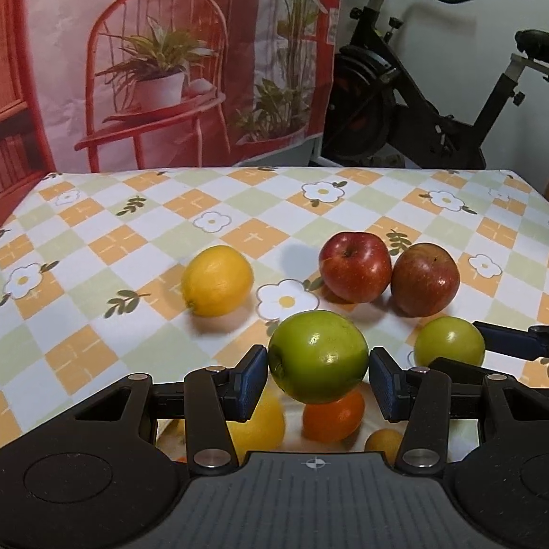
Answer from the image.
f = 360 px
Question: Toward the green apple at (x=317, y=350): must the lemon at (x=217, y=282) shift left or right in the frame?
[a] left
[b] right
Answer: b

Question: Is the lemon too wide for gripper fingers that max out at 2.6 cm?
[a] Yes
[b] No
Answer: a

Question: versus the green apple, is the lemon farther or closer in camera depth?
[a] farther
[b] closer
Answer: a

